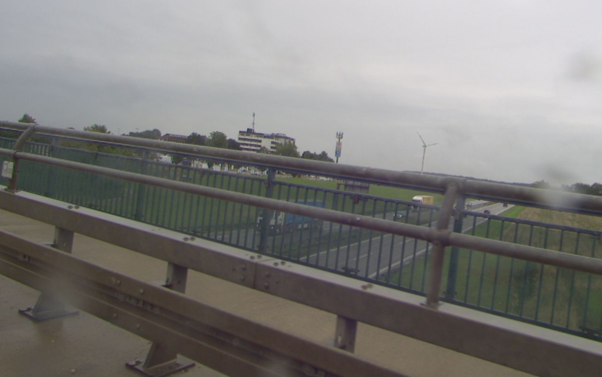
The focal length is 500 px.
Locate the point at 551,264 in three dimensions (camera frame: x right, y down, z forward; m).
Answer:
(2.21, 0.65, 4.20)

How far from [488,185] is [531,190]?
22 centimetres

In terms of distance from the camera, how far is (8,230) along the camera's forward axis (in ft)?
23.0

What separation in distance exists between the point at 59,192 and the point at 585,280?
825 centimetres

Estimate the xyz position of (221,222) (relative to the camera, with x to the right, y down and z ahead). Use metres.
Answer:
(-1.02, 0.42, 6.81)

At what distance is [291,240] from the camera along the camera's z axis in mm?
6066

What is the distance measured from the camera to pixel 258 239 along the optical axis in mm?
6337

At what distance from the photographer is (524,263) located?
14.3ft

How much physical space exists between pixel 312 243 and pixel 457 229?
3621 millimetres

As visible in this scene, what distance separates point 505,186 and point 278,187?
163 inches

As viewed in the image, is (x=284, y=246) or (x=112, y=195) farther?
(x=112, y=195)

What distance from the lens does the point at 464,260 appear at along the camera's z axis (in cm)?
475

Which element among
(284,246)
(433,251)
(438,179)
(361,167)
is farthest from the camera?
(284,246)

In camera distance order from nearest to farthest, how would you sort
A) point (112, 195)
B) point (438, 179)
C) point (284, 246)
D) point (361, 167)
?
point (438, 179) → point (361, 167) → point (284, 246) → point (112, 195)

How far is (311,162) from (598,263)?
2845 millimetres

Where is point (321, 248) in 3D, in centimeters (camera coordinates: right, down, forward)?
(25, 65, 577)

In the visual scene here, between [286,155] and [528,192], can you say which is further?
[286,155]

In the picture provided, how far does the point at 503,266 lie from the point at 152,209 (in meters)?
5.07

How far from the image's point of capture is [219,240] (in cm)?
680

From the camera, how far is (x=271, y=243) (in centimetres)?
619

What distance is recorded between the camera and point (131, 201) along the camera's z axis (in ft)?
26.1

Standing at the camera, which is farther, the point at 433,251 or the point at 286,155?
the point at 433,251

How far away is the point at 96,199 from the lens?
27.9ft
